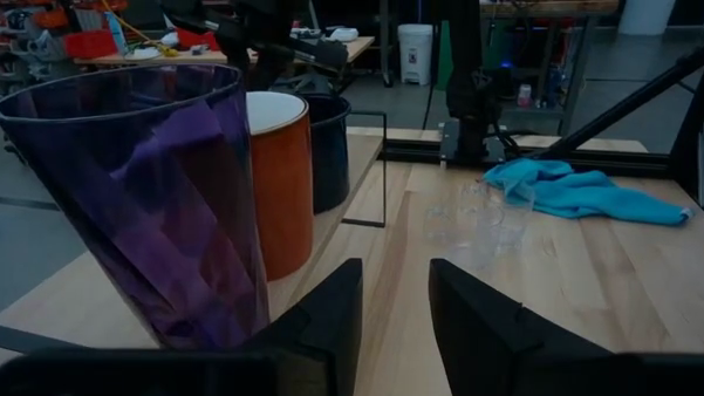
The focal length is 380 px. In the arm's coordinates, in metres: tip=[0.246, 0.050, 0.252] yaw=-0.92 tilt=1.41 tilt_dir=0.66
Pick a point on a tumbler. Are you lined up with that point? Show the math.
Tumbler: pixel (155, 200)
Going straight down, the gripper lands: below the picture
Gap right in the picture: about -0.098 m
Gap up in the picture: about 0.051 m
Picture right, in the arm's axes = (cos(yaw), sin(yaw)) = (cos(-0.92), sin(-0.92)) = (0.606, -0.796)
Picture up, in the arm's axes = (-sin(yaw), cos(yaw)) = (0.796, 0.606)
Move = gap right * picture right + gap up * picture up = -0.098 * (0.606, -0.796) + 0.051 * (0.796, 0.606) = (-0.019, 0.109) m
Target = tip + move = (0.246, 0.050) + (-0.019, 0.109) = (0.227, 0.159) m
Length of the move = sqrt((-0.019)^2 + 0.109^2) = 0.111 m
Lined up (within 0.02 m)? 0.111 >= 0.02, so no
